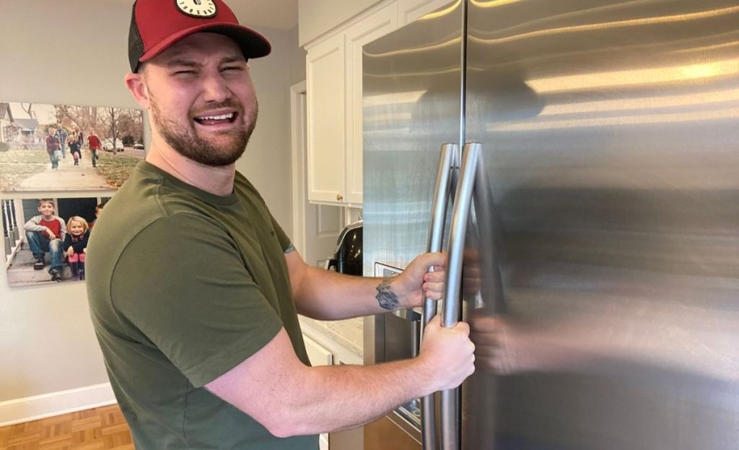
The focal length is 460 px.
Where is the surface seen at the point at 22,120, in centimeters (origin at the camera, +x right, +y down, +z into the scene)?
(-224, -67, 296)

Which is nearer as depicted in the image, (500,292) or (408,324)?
(500,292)

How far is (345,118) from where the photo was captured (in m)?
2.16

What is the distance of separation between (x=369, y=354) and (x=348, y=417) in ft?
1.73

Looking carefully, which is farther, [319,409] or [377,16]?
[377,16]

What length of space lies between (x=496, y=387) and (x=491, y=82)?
51 centimetres

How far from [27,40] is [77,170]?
853mm

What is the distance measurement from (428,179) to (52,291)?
3.20 meters

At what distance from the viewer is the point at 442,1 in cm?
150

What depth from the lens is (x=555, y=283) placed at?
67 cm

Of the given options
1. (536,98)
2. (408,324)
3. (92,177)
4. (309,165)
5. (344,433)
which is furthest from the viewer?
(92,177)

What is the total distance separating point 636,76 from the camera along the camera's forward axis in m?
0.57

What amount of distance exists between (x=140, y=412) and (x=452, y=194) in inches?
28.5

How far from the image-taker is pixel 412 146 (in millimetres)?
1026

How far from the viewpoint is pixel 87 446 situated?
279 centimetres

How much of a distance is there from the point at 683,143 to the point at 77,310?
3.66 metres

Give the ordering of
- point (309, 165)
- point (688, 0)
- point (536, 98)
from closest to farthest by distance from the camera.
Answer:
1. point (688, 0)
2. point (536, 98)
3. point (309, 165)

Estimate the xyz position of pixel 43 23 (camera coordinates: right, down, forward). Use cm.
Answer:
(-211, -130, 297)

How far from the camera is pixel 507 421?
0.77 m

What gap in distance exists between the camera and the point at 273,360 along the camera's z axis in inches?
29.0

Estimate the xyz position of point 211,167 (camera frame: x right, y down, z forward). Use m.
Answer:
(-0.33, -0.12, 0.95)

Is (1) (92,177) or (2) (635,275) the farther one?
(1) (92,177)

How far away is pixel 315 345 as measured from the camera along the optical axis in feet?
7.06
